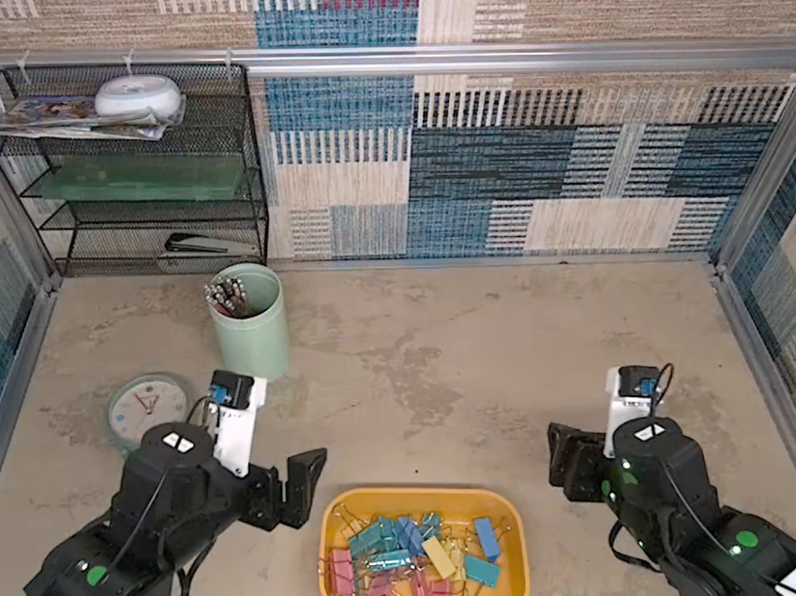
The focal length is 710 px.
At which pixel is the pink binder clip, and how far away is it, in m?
(343, 568), 0.866 m
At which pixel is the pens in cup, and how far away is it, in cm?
(227, 295), 95.5 cm
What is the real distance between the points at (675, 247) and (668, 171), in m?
0.181
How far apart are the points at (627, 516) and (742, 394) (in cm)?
53.9
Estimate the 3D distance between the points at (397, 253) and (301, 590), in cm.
60.7
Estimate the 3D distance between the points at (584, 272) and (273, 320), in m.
0.573
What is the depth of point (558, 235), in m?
1.235
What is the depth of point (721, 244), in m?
1.242
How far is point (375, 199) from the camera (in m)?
1.167
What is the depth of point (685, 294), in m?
1.201
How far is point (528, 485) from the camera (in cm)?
97.2
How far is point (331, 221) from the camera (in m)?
1.203
